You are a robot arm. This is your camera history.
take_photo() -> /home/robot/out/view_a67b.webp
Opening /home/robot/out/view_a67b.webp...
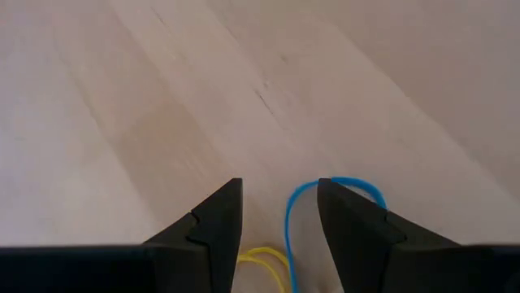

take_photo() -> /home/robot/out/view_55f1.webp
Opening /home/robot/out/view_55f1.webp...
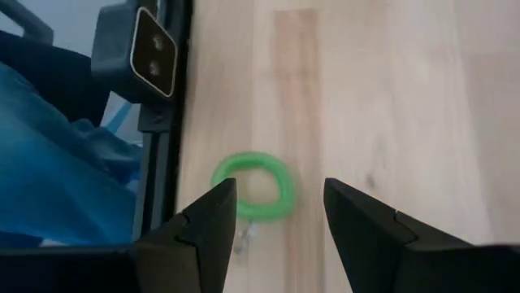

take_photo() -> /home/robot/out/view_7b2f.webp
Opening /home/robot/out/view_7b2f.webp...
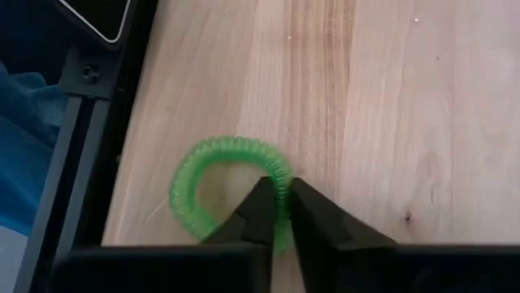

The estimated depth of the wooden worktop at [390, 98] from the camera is 104 mm.
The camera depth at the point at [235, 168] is 99 mm.
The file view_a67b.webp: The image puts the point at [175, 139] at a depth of 147 mm.
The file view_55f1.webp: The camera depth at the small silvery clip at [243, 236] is 169 mm.
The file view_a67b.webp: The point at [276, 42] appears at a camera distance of 151 mm.
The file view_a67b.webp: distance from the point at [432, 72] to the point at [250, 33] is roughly 100 mm
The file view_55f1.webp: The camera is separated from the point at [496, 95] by 167 mm.
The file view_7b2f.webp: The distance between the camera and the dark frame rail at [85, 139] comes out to 102 mm.
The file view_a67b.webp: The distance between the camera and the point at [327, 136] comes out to 136 mm.
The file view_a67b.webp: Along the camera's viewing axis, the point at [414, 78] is 136 mm out.
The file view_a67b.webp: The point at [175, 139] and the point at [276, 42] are 80 mm apart.
